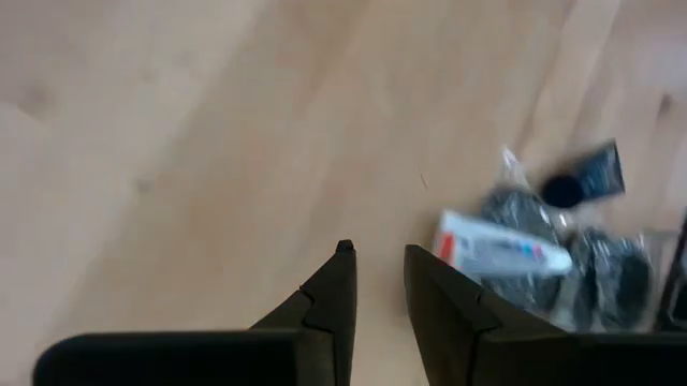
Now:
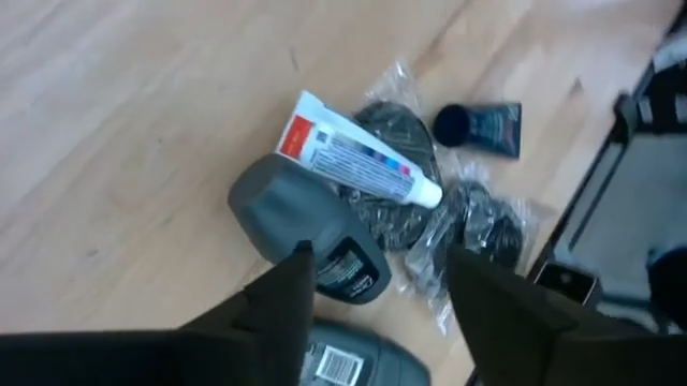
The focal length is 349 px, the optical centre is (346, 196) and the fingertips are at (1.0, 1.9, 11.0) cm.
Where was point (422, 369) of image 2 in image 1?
out of view
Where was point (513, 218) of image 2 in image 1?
[636, 253]
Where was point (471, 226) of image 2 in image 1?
[600, 271]
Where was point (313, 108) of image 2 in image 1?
[455, 223]
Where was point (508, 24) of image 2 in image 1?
[585, 75]
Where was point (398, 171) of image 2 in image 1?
[532, 254]
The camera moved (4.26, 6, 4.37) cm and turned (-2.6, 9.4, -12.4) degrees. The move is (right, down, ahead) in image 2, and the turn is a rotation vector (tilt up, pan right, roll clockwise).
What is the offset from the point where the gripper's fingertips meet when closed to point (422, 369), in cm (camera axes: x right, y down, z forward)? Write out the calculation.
In image 1: out of view, so can't triangulate
Depth: about 21.7 cm
Right of the camera: about 4.8 cm
Down from the camera: about 10.9 cm
From the fingertips = (right, down, depth) - fingertips = (4.8, 10.9, 21.7) - (1.0, 1.9, 11.0) = (3.8, 9.0, 10.7) cm
Between the fingers? no
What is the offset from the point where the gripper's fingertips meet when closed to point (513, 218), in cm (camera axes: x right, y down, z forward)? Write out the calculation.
In image 1: (636, 253)
Lens distortion: small
Corrected for the turn = (636, 253) rotated by (2.6, -9.4, 12.4) degrees = (534, 280)
Disparity in y = 280 - 218 = 62 px
Pixels from centre = 280 - 196 = 84 px
Depth = (focal length * move down - pixels from centre * move ahead) / disparity = (349 * 6 - 84 * 4.37) / 62 = (2094 - 367.08) / 62 = 1726.92 / 62 = 27.9 cm
Right of the camera: about 13.5 cm
Down from the camera: about 1.7 cm
From the fingertips = (right, down, depth) - fingertips = (13.5, 1.7, 27.9) - (1.0, 1.9, 11.0) = (12.5, -0.2, 16.9) cm
Between the fingers? no
